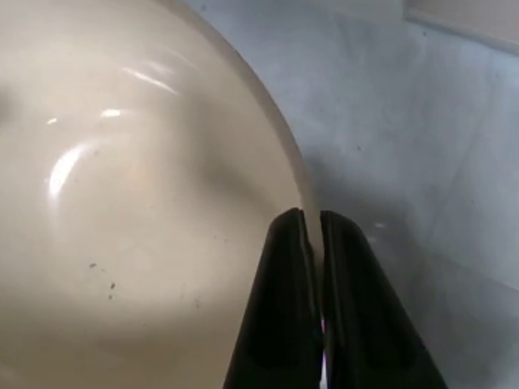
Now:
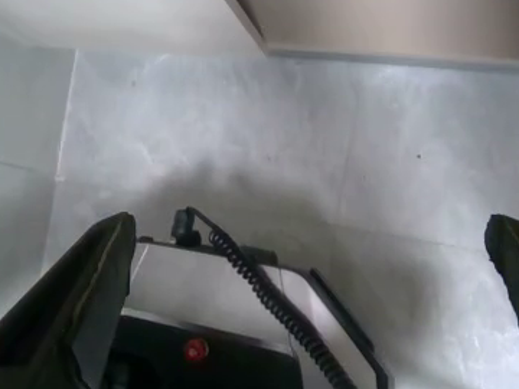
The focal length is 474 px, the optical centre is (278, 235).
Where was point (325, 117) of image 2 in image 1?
[442, 112]
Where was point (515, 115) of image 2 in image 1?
out of view
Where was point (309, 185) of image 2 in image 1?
[401, 192]
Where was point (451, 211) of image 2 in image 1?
out of view
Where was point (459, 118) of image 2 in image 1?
out of view
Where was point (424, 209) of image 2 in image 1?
out of view
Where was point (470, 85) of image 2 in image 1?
out of view
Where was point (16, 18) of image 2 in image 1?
out of view
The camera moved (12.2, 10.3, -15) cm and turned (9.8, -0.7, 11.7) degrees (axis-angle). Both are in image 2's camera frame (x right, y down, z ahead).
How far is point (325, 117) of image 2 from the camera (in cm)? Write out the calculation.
In image 1: (442, 112)
Lens distortion: small
With the camera's turn undone = (442, 112) rotated by (-9.8, 0.7, -11.7) degrees = (423, 165)
Disparity in x = 423 - 325 = 98 px
Pixels from centre = 423 - 278 = 145 px
Depth = (focal length * move right - pixels from centre * move ahead) / disparity = (474 * 12.2 - 145 * (-15)) / 98 = (5782.8 - (-2175)) / 98 = 7957.8 / 98 = 81.2 cm
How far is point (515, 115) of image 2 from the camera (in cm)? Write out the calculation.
In image 1: out of view, so can't triangulate
Depth: about 71.8 cm
